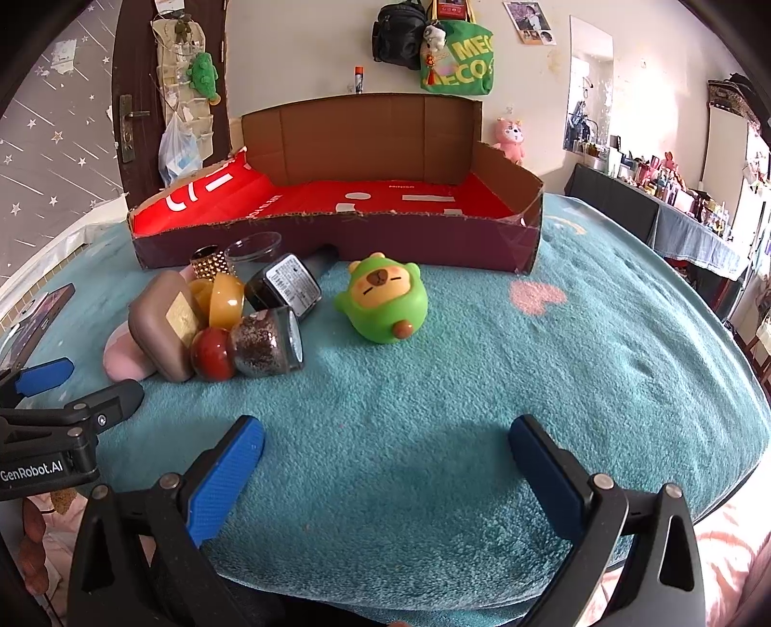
Query: If x-coordinates increased from the right edge toward the left edge, would the red ball have a higher x-coordinate than the green toy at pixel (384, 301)?
Result: yes
Query: If something struck the glitter jar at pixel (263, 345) on its right as seen in the photo, would the glitter jar move toward the edge or the middle of the frame?
Result: the edge
Query: Camera's view: is rightward or leftward the way to push the green toy so it ends up touching the glitter jar?
Result: leftward
Query: Taking max over x of the image's centre point and the red ball, which would be picked, the object or the centre?
Result: the centre
